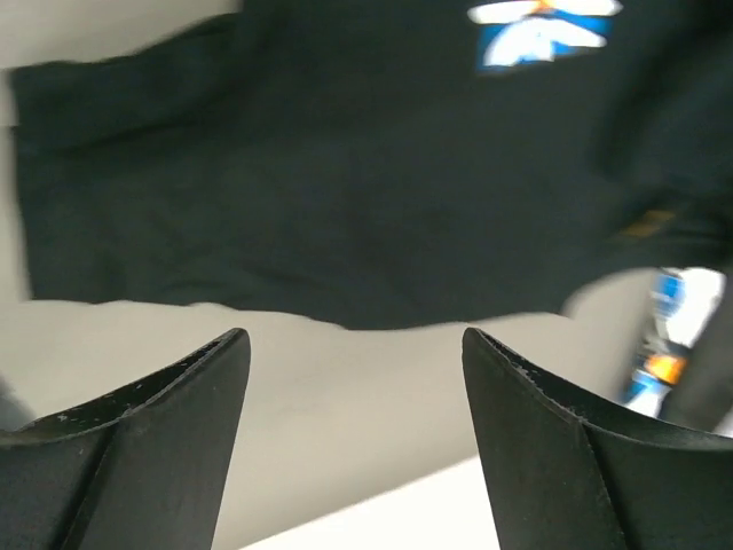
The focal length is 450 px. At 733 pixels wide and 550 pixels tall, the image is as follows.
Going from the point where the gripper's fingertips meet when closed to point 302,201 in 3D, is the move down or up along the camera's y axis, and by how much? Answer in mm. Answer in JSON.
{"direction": "up", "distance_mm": 65}

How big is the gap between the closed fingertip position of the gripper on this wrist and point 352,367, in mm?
209

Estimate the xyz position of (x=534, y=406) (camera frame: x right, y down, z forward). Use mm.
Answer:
(34, 26, 90)

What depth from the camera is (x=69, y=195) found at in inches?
8.72

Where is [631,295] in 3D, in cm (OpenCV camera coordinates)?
(24.2, 1.5, 40.7)

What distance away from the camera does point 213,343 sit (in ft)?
0.421

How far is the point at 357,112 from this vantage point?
0.802ft

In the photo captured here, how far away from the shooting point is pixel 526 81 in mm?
265

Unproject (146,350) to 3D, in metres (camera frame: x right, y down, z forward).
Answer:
(-0.142, 0.046, 0.288)

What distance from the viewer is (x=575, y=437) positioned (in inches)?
2.88

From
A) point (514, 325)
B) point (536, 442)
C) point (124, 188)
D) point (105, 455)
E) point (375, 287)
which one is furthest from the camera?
point (514, 325)

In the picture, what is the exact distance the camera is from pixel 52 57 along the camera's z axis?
7.64 inches

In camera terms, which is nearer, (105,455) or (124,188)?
(105,455)

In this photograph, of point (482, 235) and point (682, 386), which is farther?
point (682, 386)

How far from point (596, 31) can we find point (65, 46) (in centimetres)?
27.8

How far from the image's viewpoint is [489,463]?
0.121 meters

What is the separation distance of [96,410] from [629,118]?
334mm

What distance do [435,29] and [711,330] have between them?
1.148 feet

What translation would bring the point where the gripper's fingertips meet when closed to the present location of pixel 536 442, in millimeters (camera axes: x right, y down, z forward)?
(38, 13, -60)

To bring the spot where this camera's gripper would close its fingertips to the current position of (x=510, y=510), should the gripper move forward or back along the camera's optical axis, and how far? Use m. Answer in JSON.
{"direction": "back", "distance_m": 0.045}

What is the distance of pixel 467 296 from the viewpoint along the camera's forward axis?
1.111 feet

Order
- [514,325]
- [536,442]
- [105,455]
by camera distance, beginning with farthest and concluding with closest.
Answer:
[514,325], [536,442], [105,455]

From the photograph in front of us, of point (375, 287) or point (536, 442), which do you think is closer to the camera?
point (536, 442)

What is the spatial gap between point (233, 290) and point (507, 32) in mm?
219

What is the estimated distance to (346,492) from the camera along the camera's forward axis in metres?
0.440

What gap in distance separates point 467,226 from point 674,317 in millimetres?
242
